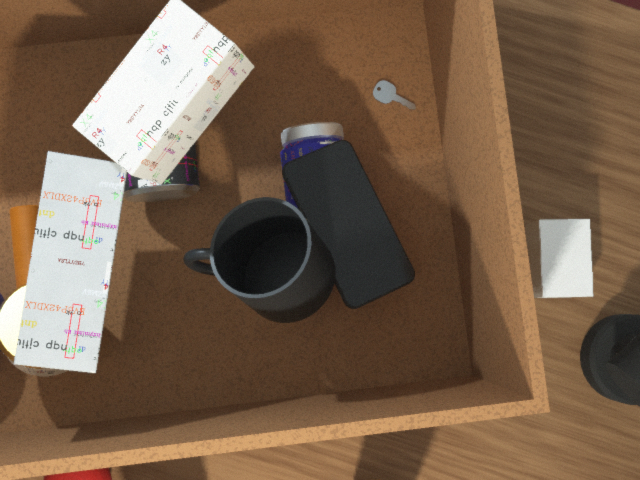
[request] From this vantage point, how far off is the phone at x=349, y=222 (mm)? Return JSON.
[reply] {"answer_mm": 755}
[request] Using depth, how far is the spot at pixel x=407, y=330 from the box at x=560, y=258 (mm)? Return JSON.
[reply] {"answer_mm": 162}
[request] Could you estimate how far the mug at x=269, y=260 is from the camera (mm)? Return JSON.
[reply] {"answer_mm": 747}
[request] Distance of the box at x=560, y=258 from the lens (mm)? Return JSON.
[reply] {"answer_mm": 784}
[request] What's the depth to the key at x=390, y=95 (mm)? Return JSON.
[reply] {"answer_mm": 838}
[request] What's the depth of the spot at pixel x=407, y=330 in this frame (mm)? Return JSON.
[reply] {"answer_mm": 822}
[request] How far are the mug at x=269, y=260 and the key at x=390, y=95 from each other (mm)? Return JSON.
[reply] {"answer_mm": 221}
